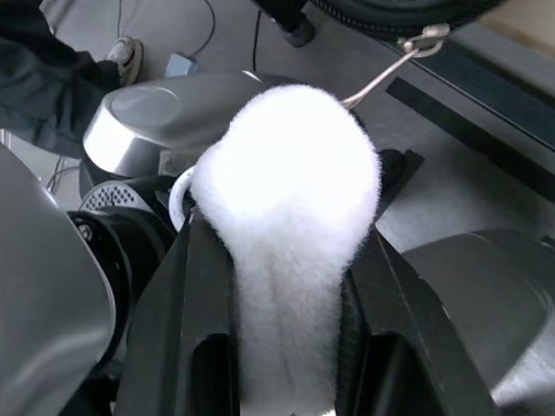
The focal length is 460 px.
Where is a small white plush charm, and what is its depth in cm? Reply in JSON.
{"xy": [284, 190], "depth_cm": 6.9}
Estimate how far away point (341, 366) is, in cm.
7.1
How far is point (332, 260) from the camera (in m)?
0.067
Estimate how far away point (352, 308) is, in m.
0.067
